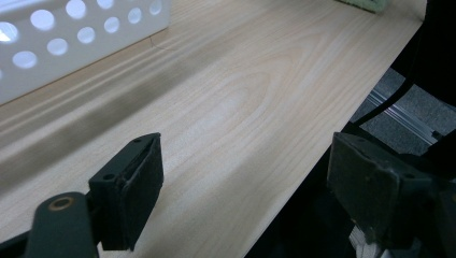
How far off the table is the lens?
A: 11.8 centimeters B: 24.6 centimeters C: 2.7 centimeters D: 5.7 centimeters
A: 11.8 centimeters
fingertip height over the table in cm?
1.9 centimeters
